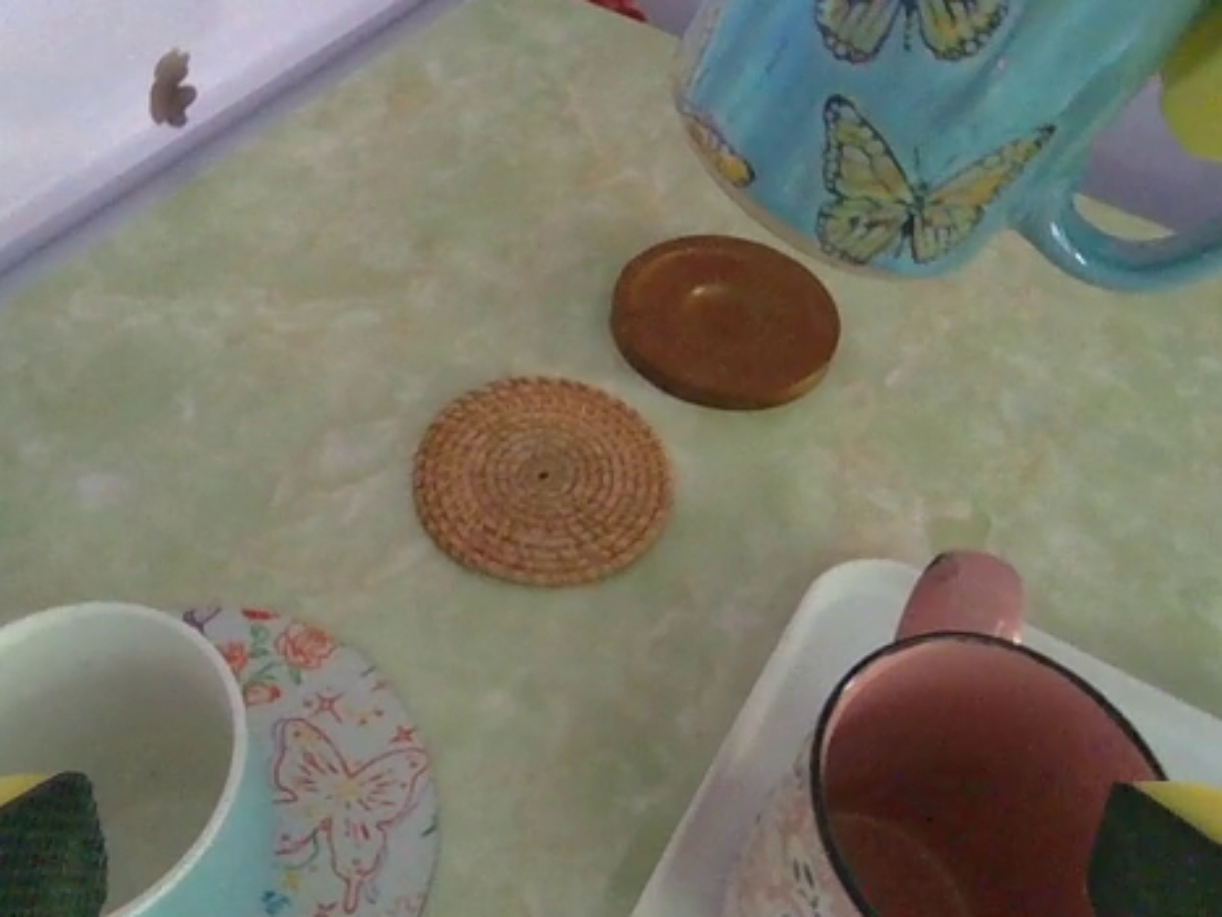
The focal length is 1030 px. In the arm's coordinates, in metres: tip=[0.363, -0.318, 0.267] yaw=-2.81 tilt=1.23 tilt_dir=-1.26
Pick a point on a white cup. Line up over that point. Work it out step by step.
White cup: pixel (61, 732)
Going straight down, the gripper lands: below the picture
Offset right in the picture ≈ -0.135 m
Offset up in the picture ≈ 0.083 m
Picture right, in the arm's axes = (cos(yaw), sin(yaw)) = (cos(-2.81), sin(-2.81)) = (-0.946, -0.326)
Picture up, in the arm's axes = (-sin(yaw), cos(yaw)) = (0.326, -0.946)
Move = offset right × picture right + offset up × picture up = -0.135 × (-0.946, -0.326) + 0.083 × (0.326, -0.946) = (0.155, -0.035) m
New position = tip + move = (0.363, -0.318) + (0.155, -0.035) = (0.518, -0.353) m
Distance to move = √(0.155² + (-0.035)²) = 0.159 m
Already lined up (within 0.02 m)? 0.159 ≥ 0.02, so no
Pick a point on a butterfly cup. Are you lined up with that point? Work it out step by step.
Butterfly cup: pixel (920, 56)
Going straight down, the gripper lands: below the picture
Offset right in the picture ≈ 0.057 m
Offset up in the picture ≈ 0.132 m
Picture right, in the arm's axes = (cos(yaw), sin(yaw)) = (cos(-2.81), sin(-2.81)) = (-0.946, -0.326)
Picture up, in the arm's axes = (-sin(yaw), cos(yaw)) = (0.326, -0.946)
Move = offset right × picture right + offset up × picture up = 0.057 × (-0.946, -0.326) + 0.132 × (0.326, -0.946) = (-0.011, -0.143) m
New position = tip + move = (0.363, -0.318) + (-0.011, -0.143) = (0.352, -0.461) m
Distance to move = √((-0.011)² + (-0.143)²) = 0.143 m
Lined up (within 0.02 m)? 0.143 ≥ 0.02, so no
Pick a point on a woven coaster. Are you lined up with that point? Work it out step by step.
Woven coaster: pixel (544, 476)
Going straight down, the gripper lands: below the picture
Offset right in the picture ≈ -0.006 m
Offset up in the picture ≈ 0.231 m
Picture right, in the arm's axes = (cos(yaw), sin(yaw)) = (cos(-2.81), sin(-2.81)) = (-0.946, -0.326)
Picture up, in the arm's axes = (-sin(yaw), cos(yaw)) = (0.326, -0.946)
Move = offset right × picture right + offset up × picture up = -0.006 × (-0.946, -0.326) + 0.231 × (0.326, -0.946) = (0.081, -0.217) m
New position = tip + move = (0.363, -0.318) + (0.081, -0.217) = (0.444, -0.535) m
Distance to move = √(0.081² + (-0.217)²) = 0.232 m
Lined up (within 0.02 m)? 0.232 ≥ 0.02, so no
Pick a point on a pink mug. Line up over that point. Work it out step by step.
Pink mug: pixel (933, 852)
Going straight down, the gripper lands: below the picture
Offset right in the picture ≈ 0.123 m
Offset up in the picture ≈ 0.077 m
Picture right, in the arm's axes = (cos(yaw), sin(yaw)) = (cos(-2.81), sin(-2.81)) = (-0.946, -0.326)
Picture up, in the arm's axes = (-sin(yaw), cos(yaw)) = (0.326, -0.946)
Move = offset right × picture right + offset up × picture up = 0.123 × (-0.946, -0.326) + 0.077 × (0.326, -0.946) = (-0.091, -0.113) m
New position = tip + move = (0.363, -0.318) + (-0.091, -0.113) = (0.272, -0.431) m
Distance to move = √((-0.091)² + (-0.113)²) = 0.145 m
Already lined up (within 0.02 m)? 0.145 ≥ 0.02, so no
